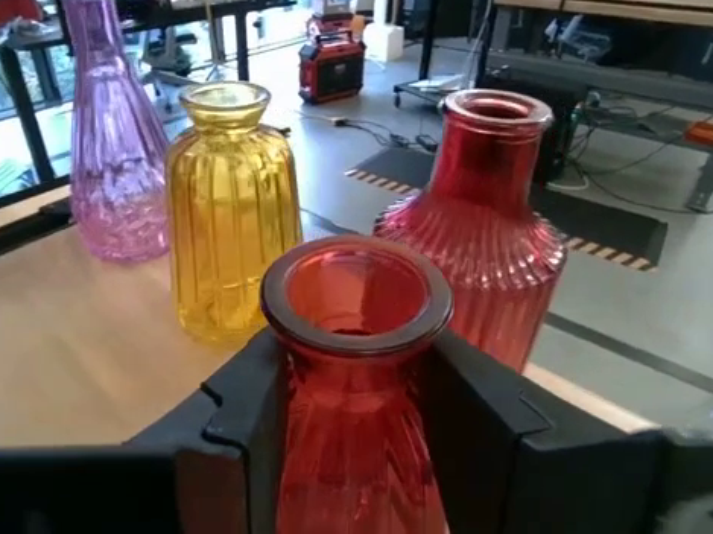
**Question:** To separate the pink vase at (x=107, y=139) from the gripper, is it good advice to move the pink vase at (x=107, y=139) toward the camera image's right?
**Answer:** no

**Question:** Taking error as where the robot ended minus where it should be, in image x increasing rightward: if it should be at the pink vase at (x=107, y=139) but ended at the ribbed red vase at (x=488, y=215), is the error positive or negative?
**Answer:** positive

**Question:** Cutting a strip off one side of this photo to lose the ribbed red vase at (x=488, y=215) but keep the amber ribbed vase at (x=228, y=215), which side should I cut, right or left?
**Answer:** right

